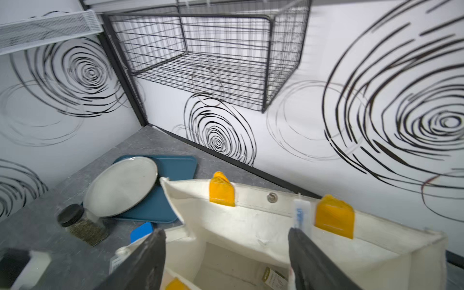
(1) What's the camera's distance to the labelled case seen at [273, 278]? Reply in plain English.
Solution: Estimated at 29.6 cm.
(2) The labelled case seen at [273, 278] is on the left or the right of the end effector? Reply in plain English.
Solution: I'm going with right.
